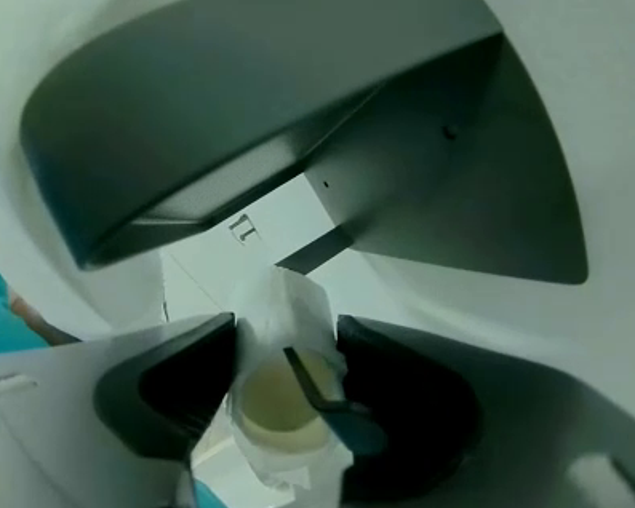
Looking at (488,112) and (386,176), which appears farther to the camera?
(386,176)

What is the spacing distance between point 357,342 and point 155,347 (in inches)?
2.02

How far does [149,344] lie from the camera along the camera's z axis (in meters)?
0.051

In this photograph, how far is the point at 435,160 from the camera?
79 mm

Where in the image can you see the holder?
(311, 112)

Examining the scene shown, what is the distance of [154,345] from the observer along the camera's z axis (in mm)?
51

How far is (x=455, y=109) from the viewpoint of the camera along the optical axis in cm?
5.9

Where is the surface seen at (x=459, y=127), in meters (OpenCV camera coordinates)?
(0.045, -0.036, 0.062)

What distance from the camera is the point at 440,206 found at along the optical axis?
93 millimetres

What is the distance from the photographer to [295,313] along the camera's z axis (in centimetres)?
8.0

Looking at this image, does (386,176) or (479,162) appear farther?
(386,176)

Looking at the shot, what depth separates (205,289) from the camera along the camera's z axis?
6.505 feet

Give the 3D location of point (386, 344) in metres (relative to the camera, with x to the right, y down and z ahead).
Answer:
(0.017, 0.023, 0.061)

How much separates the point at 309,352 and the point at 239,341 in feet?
0.077

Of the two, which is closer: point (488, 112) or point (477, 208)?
point (488, 112)

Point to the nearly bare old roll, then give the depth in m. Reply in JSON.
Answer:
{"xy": [269, 404], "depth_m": 0.063}

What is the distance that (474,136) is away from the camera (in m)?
0.060

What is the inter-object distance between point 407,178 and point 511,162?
0.047 meters

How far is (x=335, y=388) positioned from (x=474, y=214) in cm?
7.3
